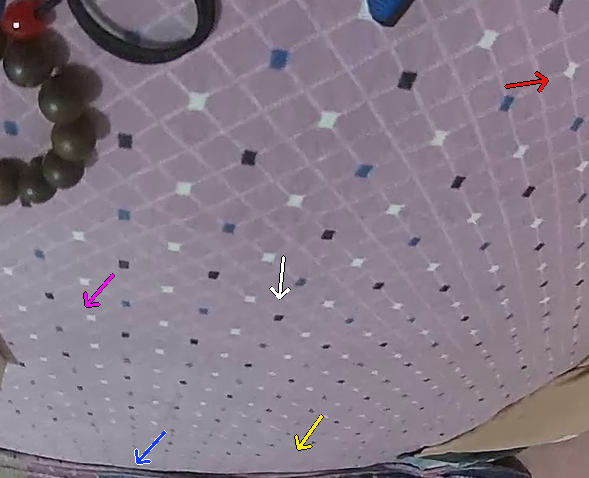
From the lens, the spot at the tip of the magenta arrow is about 30 centimeters away.
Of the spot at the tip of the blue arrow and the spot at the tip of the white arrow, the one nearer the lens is the spot at the tip of the white arrow.
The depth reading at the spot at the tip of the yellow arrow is 73 centimeters.
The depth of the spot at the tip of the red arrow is 18 centimeters.
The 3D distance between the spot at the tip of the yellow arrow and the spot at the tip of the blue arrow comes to 36 centimeters.
